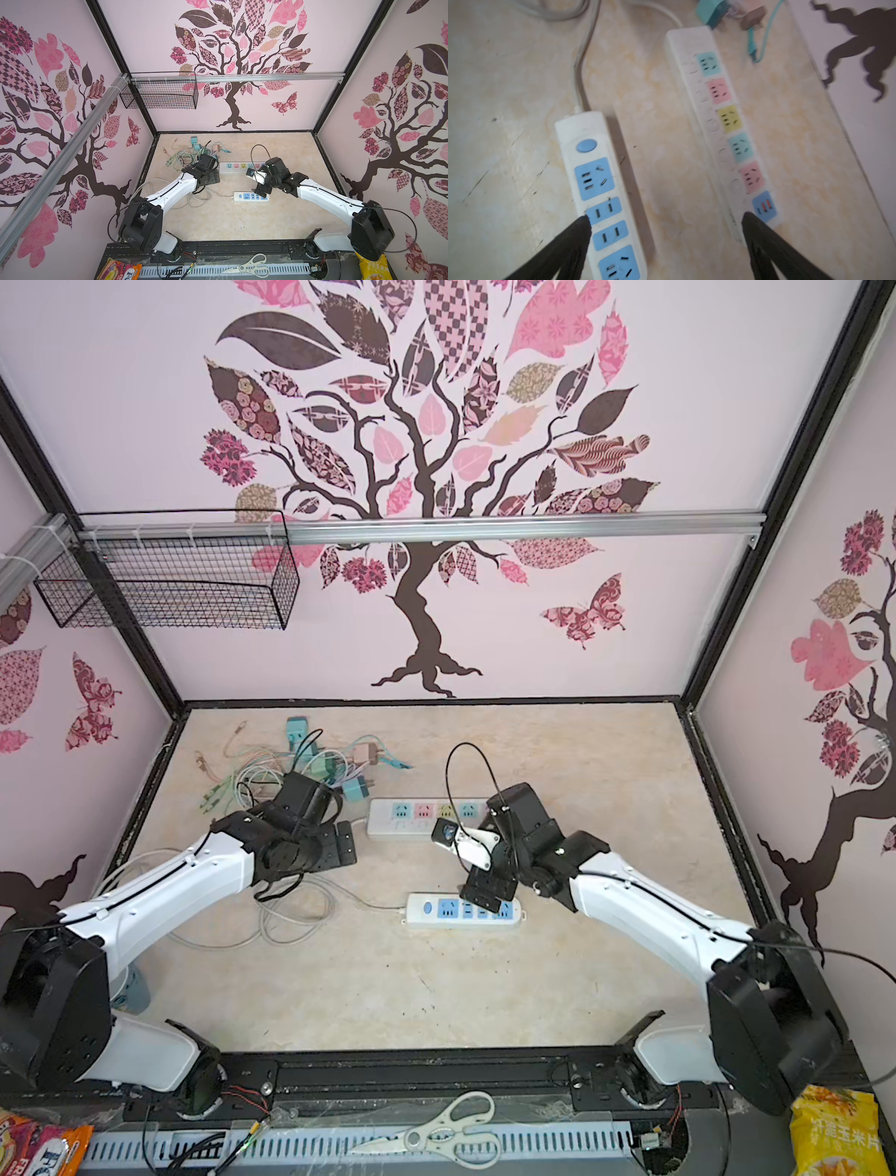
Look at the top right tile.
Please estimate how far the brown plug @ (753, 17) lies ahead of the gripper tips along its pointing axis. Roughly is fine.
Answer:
29 cm.
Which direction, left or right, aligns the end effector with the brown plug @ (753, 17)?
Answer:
Right.
